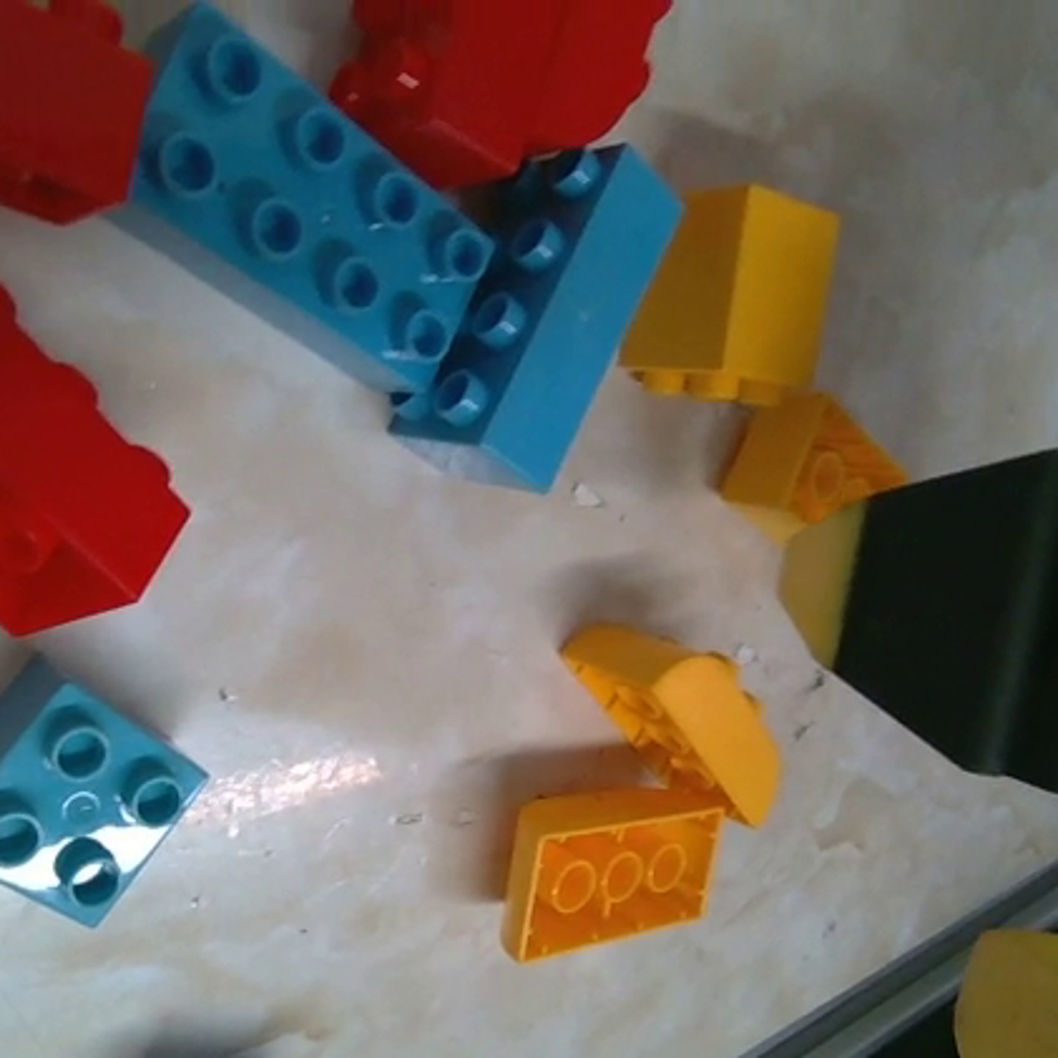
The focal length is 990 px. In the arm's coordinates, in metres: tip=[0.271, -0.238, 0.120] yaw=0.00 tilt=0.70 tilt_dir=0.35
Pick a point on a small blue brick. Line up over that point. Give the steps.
Small blue brick: pixel (589, 227)
Spot straight below the gripper: (137, 720)
Offset right in the picture ≈ 0.082 m
Offset up in the picture ≈ 0.081 m
Picture right, in the arm's axes = (cos(yaw), sin(yaw)) = (cos(0.00), sin(0.00)) = (1.000, 0.000)
Picture up, in the arm's axes = (-sin(yaw), cos(yaw)) = (0.000, 1.000)
Move = offset right * picture right + offset up * picture up = 0.082 * (1.000, 0.000) + 0.081 * (0.000, 1.000) = (0.082, 0.081) m
Goal = tip + move = (0.271, -0.238) + (0.082, 0.081) = (0.353, -0.157) m
Length of the move = sqrt(0.082^2 + 0.081^2) = 0.115 m
Lined up already (within 0.02 m)? 0.115 >= 0.02, so no
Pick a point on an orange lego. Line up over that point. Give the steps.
Orange lego: pixel (611, 865)
Spot straight below the gripper: (137, 720)
Offset right in the picture ≈ 0.110 m
Offset up in the picture ≈ -0.059 m
Picture right, in the arm's axes = (cos(yaw), sin(yaw)) = (cos(0.00), sin(0.00)) = (1.000, 0.000)
Picture up, in the arm's axes = (-sin(yaw), cos(yaw)) = (0.000, 1.000)
Move = offset right * picture right + offset up * picture up = 0.110 * (1.000, 0.000) + (-0.059) * (0.000, 1.000) = (0.110, -0.059) m
Goal = tip + move = (0.271, -0.238) + (0.110, -0.059) = (0.381, -0.297) m
Length of the move = sqrt(0.110^2 + (-0.059)^2) = 0.125 m
Lined up already (within 0.02 m)? 0.125 >= 0.02, so no
